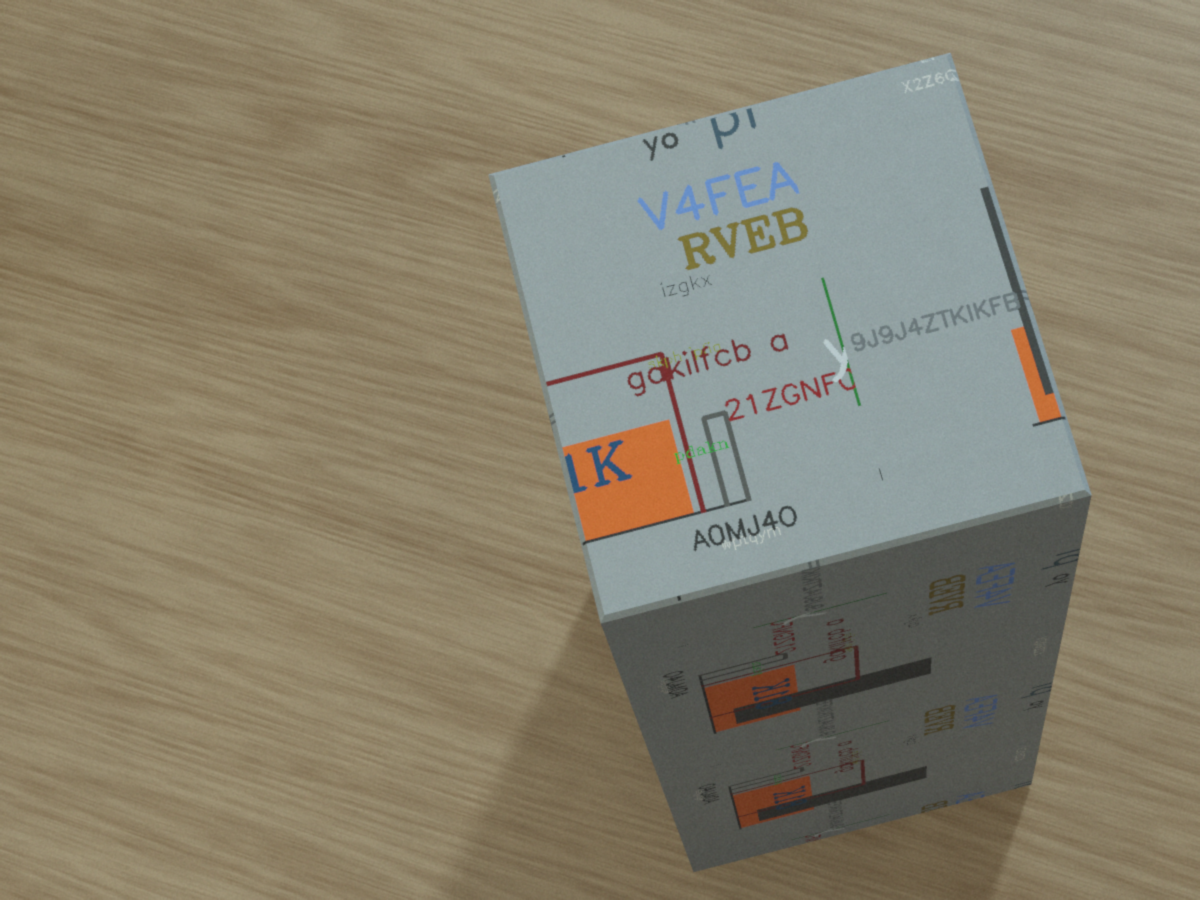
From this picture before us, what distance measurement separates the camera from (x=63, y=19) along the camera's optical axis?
25.08 inches

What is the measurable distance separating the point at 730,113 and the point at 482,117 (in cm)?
21.7

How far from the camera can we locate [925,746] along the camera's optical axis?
504 millimetres

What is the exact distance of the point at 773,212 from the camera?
0.402 metres

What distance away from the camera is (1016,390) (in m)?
0.389

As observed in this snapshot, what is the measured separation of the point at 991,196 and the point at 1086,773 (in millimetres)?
193

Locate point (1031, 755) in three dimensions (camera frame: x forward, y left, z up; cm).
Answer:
(53.3, -8.1, -5.8)

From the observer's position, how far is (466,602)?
583 millimetres

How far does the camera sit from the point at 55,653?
23.17 inches

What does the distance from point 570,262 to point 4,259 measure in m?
0.251

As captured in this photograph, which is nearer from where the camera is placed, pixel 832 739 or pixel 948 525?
pixel 948 525

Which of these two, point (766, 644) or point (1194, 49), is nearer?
point (766, 644)

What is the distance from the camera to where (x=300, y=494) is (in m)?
0.594

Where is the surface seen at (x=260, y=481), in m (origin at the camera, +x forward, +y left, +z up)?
(0.596, 0.072, -0.007)

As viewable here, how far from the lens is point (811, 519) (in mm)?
386

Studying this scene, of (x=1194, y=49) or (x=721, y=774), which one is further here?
(x=1194, y=49)

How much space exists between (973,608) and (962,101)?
0.076 m
